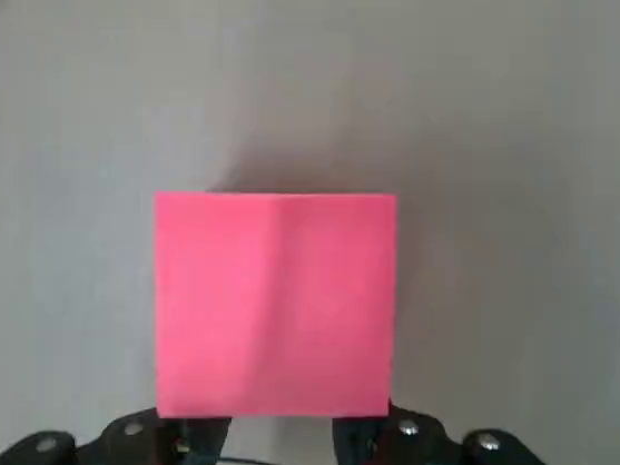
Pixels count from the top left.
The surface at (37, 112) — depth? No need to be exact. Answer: It's about 160 mm away.
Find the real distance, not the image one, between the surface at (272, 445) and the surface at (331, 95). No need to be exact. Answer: Best guess: 141 mm.
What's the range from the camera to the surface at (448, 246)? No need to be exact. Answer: I'd estimate 171 mm.
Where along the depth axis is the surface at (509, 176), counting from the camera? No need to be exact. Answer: Approximately 171 mm.
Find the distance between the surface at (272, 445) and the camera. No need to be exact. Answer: I'd say 173 mm.
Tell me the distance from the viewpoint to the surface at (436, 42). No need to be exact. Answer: Around 166 mm.
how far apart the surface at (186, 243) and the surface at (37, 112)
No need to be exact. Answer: Looks like 104 mm.
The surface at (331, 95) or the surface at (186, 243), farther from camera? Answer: The surface at (331, 95) is the more distant one.
